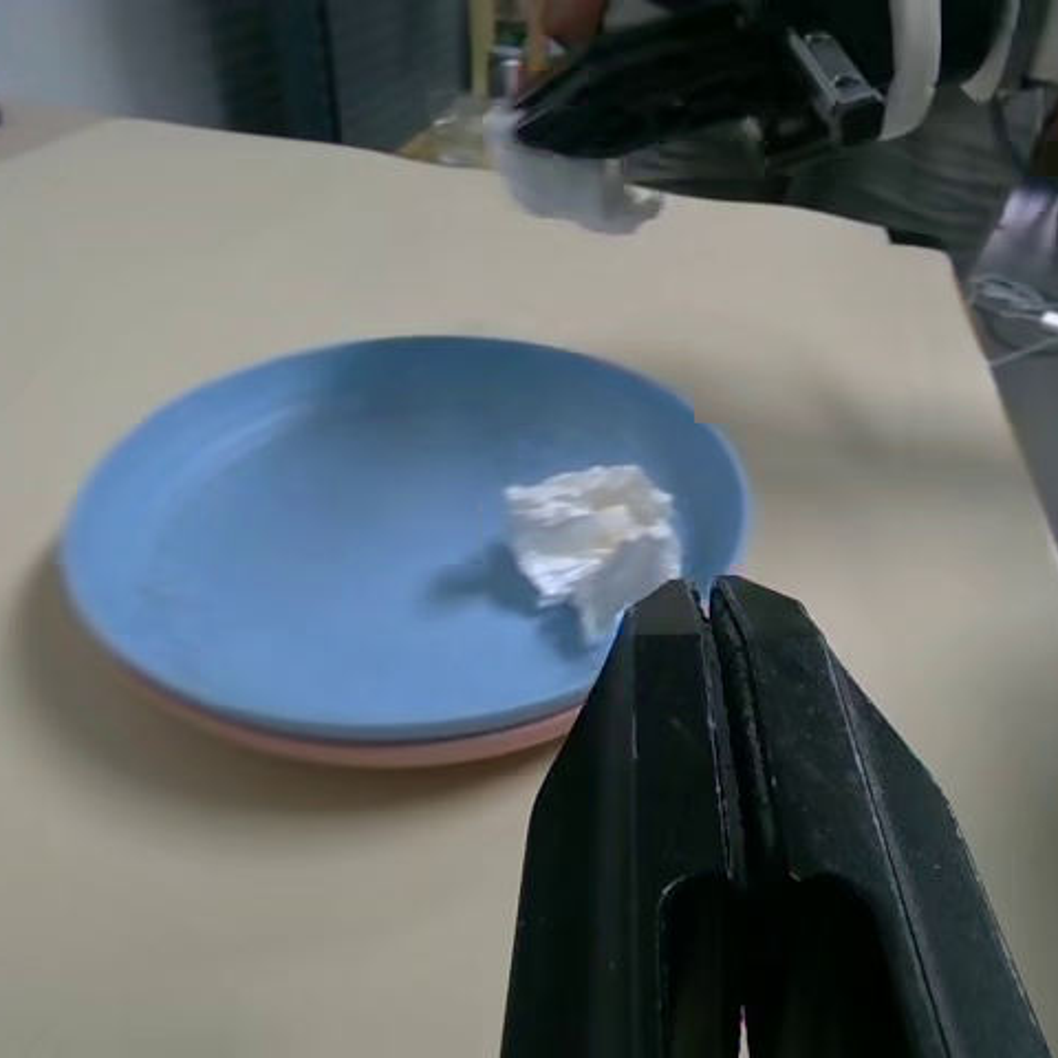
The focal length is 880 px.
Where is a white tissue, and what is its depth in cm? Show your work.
Pixel: (596, 545)
Opposite edges: (521, 568), (677, 538)
Apparent size = √((677 - 521)² + (568 - 538)²) = 159 px
True size ≈ 4.8 cm
Depth = focal length × true size / apparent size = 880 × 4.8 / 159 = 26.6 cm
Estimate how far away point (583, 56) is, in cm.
24.3
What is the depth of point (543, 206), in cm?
26.3
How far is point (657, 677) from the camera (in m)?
0.073
